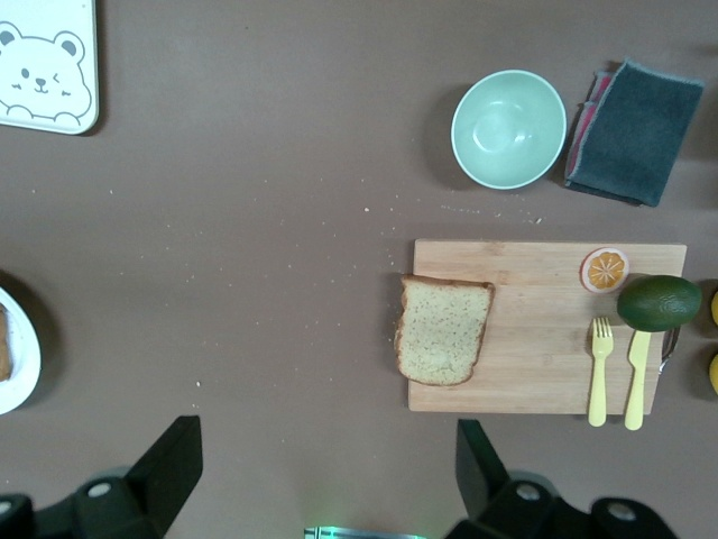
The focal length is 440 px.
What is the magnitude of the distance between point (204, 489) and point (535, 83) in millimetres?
707

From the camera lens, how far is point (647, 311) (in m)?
0.49

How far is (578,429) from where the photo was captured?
0.60 metres

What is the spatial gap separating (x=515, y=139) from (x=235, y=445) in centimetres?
56.1

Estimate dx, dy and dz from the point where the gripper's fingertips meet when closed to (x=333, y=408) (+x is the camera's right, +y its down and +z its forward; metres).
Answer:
(-0.029, 0.133, 0.449)

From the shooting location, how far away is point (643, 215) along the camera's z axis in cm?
52.3

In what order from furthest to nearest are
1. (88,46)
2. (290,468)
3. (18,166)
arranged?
(290,468), (18,166), (88,46)

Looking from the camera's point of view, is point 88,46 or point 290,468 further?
point 290,468

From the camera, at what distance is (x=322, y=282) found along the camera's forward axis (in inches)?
22.18

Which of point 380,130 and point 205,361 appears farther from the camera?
point 205,361

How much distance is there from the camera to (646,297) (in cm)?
48.6

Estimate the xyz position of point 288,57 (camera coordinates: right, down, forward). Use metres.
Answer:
(-0.083, -0.243, 0.491)

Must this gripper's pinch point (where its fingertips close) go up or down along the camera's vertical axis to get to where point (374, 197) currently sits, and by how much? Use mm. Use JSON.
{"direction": "up", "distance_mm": 150}

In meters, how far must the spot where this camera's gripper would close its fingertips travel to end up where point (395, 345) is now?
0.40

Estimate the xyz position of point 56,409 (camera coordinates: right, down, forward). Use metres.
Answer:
(-0.448, 0.202, 0.631)

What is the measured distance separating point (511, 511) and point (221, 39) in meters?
0.54

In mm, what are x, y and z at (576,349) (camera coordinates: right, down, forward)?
(278, 102, 560)

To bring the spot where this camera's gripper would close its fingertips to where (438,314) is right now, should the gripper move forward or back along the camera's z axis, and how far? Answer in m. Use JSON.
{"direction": "forward", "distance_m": 0.372}

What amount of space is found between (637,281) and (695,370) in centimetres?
18.2

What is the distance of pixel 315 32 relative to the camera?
0.48m

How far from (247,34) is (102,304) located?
0.40m

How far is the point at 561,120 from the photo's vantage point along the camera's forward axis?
44.8 cm

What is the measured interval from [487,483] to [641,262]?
0.52 meters

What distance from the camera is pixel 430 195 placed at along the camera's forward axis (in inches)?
20.79

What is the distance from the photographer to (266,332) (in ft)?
1.92

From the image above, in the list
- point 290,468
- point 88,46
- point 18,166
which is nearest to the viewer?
point 88,46

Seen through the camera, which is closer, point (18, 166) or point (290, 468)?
point (18, 166)
